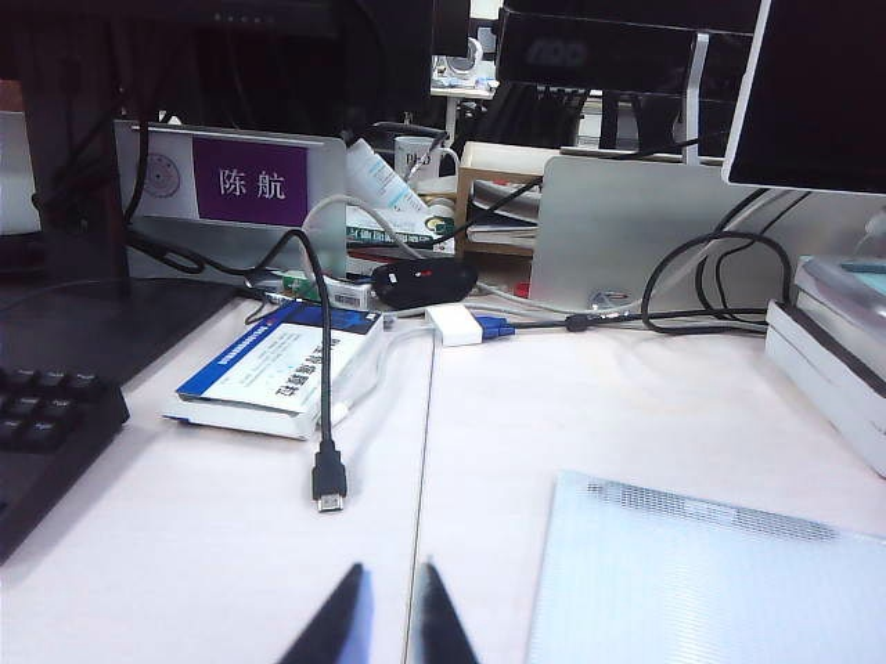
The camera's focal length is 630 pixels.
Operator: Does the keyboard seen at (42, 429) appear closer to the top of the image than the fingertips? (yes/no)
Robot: yes
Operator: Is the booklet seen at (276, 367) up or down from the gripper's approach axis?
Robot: down
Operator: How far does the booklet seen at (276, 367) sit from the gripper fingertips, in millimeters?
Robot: 396 millimeters
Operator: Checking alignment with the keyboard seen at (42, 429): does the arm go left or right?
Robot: left
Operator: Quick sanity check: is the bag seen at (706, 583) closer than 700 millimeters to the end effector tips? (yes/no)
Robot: yes
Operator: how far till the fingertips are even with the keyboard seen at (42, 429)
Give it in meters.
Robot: 0.220 meters
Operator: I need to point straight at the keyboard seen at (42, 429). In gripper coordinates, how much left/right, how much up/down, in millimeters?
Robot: left by 226 millimeters, down by 142 millimeters
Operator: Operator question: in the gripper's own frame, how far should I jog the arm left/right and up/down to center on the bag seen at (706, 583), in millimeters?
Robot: right by 142 millimeters, down by 200 millimeters
